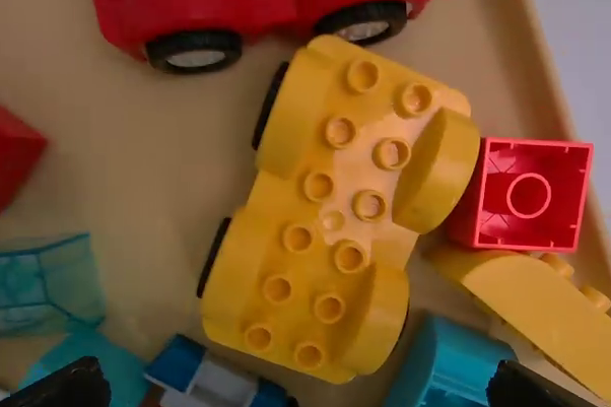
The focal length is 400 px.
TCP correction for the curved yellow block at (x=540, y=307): Right by 0.068 metres, then up by 0.007 metres
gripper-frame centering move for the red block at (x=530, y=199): Right by 0.071 metres, then up by 0.031 metres
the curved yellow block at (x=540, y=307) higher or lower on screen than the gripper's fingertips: Higher
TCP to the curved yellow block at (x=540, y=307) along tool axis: 0.021 metres
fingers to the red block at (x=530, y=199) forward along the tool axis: 0.042 metres
